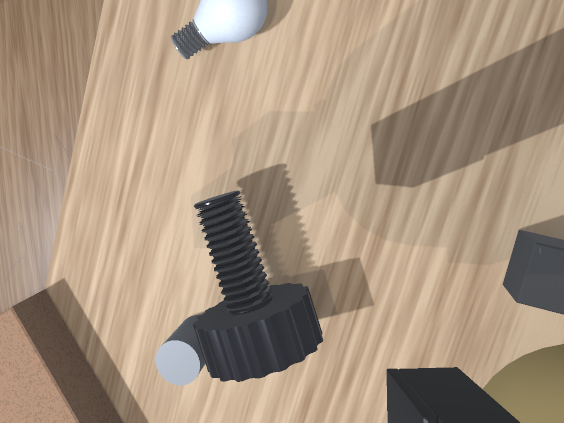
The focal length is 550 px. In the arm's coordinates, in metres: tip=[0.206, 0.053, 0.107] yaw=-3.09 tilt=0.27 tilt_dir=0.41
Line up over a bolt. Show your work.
Bolt: pixel (251, 313)
Where the gripper would land: (286, 260)
Gap right in the picture ≈ -0.009 m
Gap up in the picture ≈ -0.012 m
Picture right, in the arm's axes = (cos(yaw), sin(yaw)) = (cos(-3.09), sin(-3.09)) = (-0.999, -0.052)
Picture up, in the arm's axes = (-sin(yaw), cos(yaw)) = (0.052, -0.999)
Move = gap right · picture right + gap up · picture up = -0.009 · (-0.999, -0.052) + (-0.012) · (0.052, -0.999) = (0.008, 0.012) m
New position = tip + move = (0.206, 0.053) + (0.008, 0.012) = (0.214, 0.065) m
Distance to move = √(0.008² + 0.012²) = 0.014 m
Lined up to begin with (within 0.02 m)? 0.014 < 0.02, so yes
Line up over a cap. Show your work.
Cap: pixel (181, 355)
Where the gripper would land: (286, 260)
Gap right in the picture ≈ -0.039 m
Gap up in the picture ≈ -0.033 m
Picture right, in the arm's axes = (cos(yaw), sin(yaw)) = (cos(-3.09), sin(-3.09)) = (-0.999, -0.052)
Picture up, in the arm's axes = (-sin(yaw), cos(yaw)) = (0.052, -0.999)
Move = gap right · picture right + gap up · picture up = -0.039 · (-0.999, -0.052) + (-0.033) · (0.052, -0.999) = (0.037, 0.035) m
New position = tip + move = (0.206, 0.053) + (0.037, 0.035) = (0.243, 0.088) m
Distance to move = √(0.037² + 0.035²) = 0.051 m
Lined up to begin with (within 0.02 m)? 0.051 ≥ 0.02, so no
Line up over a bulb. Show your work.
Bulb: pixel (224, 14)
Where the gripper would land: (286, 260)
Gap right in the picture ≈ -0.018 m
Gap up in the picture ≈ 0.100 m
Picture right, in the arm's axes = (cos(yaw), sin(yaw)) = (cos(-3.09), sin(-3.09)) = (-0.999, -0.052)
Picture up, in the arm's axes = (-sin(yaw), cos(yaw)) = (0.052, -0.999)
Move = gap right · picture right + gap up · picture up = -0.018 · (-0.999, -0.052) + 0.100 · (0.052, -0.999) = (0.023, -0.099) m
New position = tip + move = (0.206, 0.053) + (0.023, -0.099) = (0.229, -0.046) m
Distance to move = √(0.023² + (-0.099)²) = 0.102 m
Lined up to begin with (within 0.02 m)? 0.102 ≥ 0.02, so no
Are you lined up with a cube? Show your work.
Cube: pixel (553, 274)
Where the gripper would land: (286, 260)
Gap right in the picture ≈ 0.097 m
Gap up in the picture ≈ 0.004 m
Picture right, in the arm's axes = (cos(yaw), sin(yaw)) = (cos(-3.09), sin(-3.09)) = (-0.999, -0.052)
Picture up, in the arm's axes = (-sin(yaw), cos(yaw)) = (0.052, -0.999)
Move = gap right · picture right + gap up · picture up = 0.097 · (-0.999, -0.052) + 0.004 · (0.052, -0.999) = (-0.097, -0.009) m
New position = tip + move = (0.206, 0.053) + (-0.097, -0.009) = (0.109, 0.044) m
Distance to move = √((-0.097)² + (-0.009)²) = 0.097 m
Lined up (within 0.02 m)? 0.097 ≥ 0.02, so no
